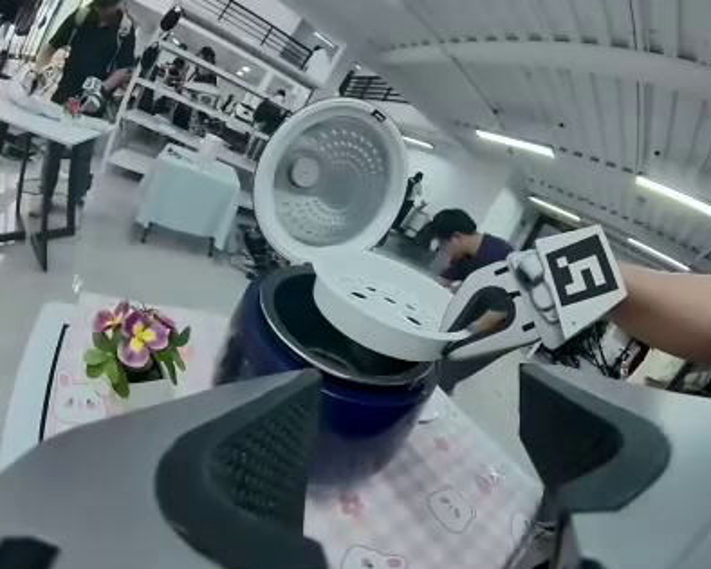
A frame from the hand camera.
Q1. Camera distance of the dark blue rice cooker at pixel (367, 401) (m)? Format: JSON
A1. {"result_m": 0.259}

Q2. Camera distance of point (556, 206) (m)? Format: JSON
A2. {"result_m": 3.826}

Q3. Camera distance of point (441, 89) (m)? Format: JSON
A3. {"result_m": 3.132}

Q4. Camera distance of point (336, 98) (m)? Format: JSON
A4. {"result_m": 0.319}

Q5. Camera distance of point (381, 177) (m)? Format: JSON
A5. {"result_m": 0.457}

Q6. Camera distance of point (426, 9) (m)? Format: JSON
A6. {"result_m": 1.785}

